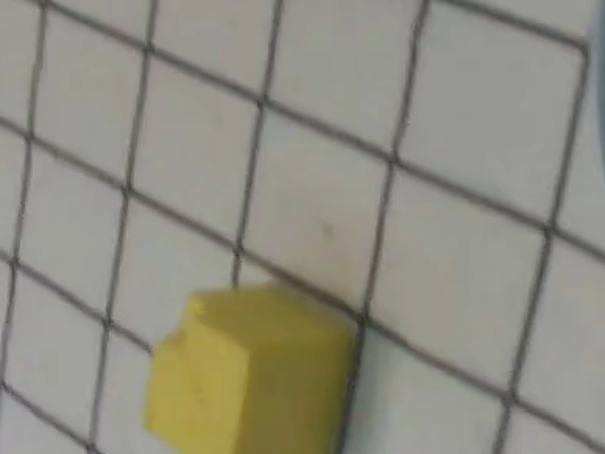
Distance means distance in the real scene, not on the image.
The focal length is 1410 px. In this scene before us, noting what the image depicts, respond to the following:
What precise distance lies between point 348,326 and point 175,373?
1.77 inches

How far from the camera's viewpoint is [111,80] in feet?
1.396

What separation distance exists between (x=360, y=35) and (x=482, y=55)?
0.127ft

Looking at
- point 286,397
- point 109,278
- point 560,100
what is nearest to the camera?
point 560,100

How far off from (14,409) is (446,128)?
7.99 inches

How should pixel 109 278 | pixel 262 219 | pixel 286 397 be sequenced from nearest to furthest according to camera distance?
pixel 286 397 → pixel 262 219 → pixel 109 278

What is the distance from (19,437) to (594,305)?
230 millimetres

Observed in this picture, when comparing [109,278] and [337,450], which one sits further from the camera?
[109,278]

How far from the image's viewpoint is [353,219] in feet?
1.177

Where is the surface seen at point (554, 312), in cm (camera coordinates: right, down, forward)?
(5.7, 1.9, 31.5)

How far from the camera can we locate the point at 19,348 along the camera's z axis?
466 mm

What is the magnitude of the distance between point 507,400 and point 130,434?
0.144m

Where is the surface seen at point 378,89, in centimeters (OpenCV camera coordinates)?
(1.9, -3.4, 35.2)

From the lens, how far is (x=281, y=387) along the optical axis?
1.143 feet

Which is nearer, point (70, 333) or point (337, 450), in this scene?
point (337, 450)

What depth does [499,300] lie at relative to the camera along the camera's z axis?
32.6 cm

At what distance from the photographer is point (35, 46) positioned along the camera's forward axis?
1.480 feet

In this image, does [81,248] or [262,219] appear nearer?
[262,219]

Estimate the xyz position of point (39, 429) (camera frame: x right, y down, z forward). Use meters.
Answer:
(-0.083, 0.065, 0.461)

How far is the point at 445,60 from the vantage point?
1.102ft

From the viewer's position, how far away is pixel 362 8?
0.354m

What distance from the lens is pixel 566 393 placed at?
0.313 m

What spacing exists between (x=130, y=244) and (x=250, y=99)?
0.218 feet
